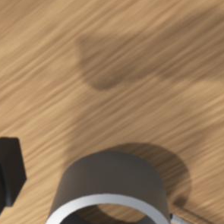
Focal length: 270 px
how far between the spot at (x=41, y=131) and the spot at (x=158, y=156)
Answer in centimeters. 9.2 cm
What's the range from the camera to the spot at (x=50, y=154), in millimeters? 218 mm
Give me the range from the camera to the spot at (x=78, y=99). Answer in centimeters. 19.6 cm
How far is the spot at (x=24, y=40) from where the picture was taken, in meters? 0.181 m
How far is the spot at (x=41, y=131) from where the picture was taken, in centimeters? 20.9 cm
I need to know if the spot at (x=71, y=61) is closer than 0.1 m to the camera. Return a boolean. false
